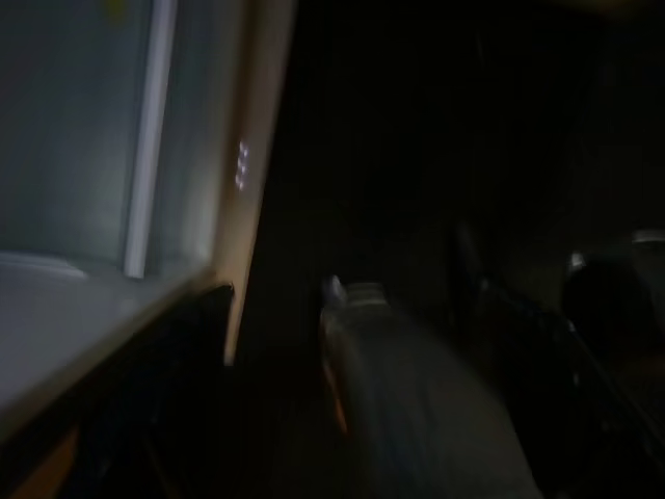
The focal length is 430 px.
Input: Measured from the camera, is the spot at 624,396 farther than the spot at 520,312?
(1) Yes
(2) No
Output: (2)
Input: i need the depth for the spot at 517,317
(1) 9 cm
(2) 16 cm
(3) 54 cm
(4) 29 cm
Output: (1)
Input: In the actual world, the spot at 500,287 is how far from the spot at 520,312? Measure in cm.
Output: 1 cm
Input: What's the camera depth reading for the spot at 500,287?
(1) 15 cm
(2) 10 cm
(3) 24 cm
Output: (2)
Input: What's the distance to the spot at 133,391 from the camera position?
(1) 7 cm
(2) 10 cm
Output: (1)
